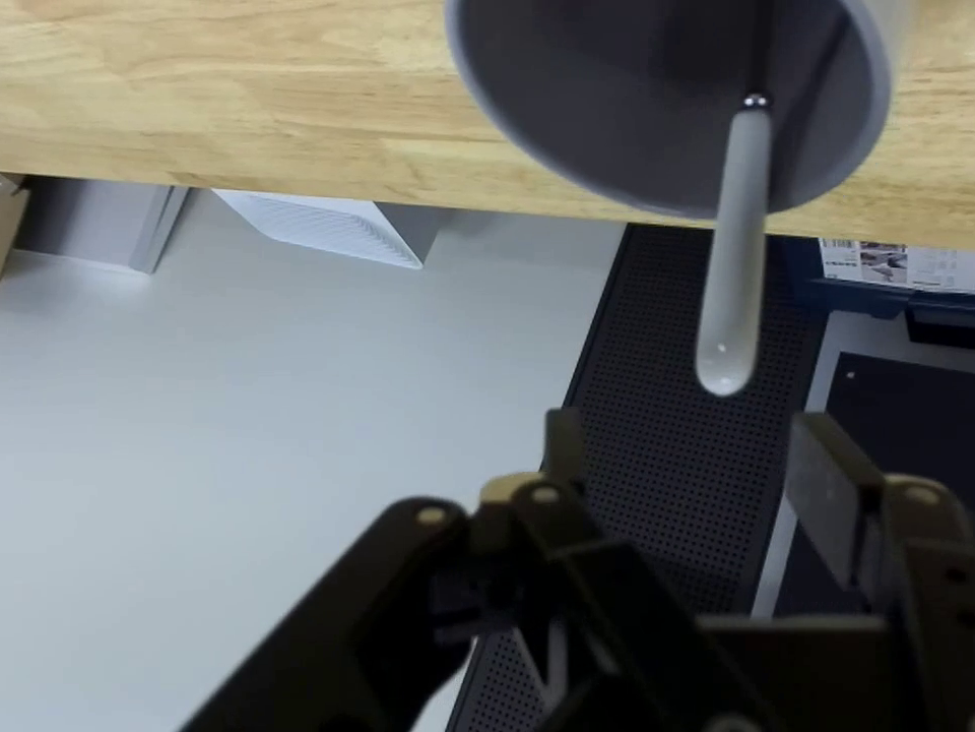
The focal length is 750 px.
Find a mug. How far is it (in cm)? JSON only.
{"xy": [606, 79], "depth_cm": 17.9}
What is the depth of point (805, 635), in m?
0.09
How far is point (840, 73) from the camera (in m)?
0.14
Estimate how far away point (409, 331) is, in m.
1.27
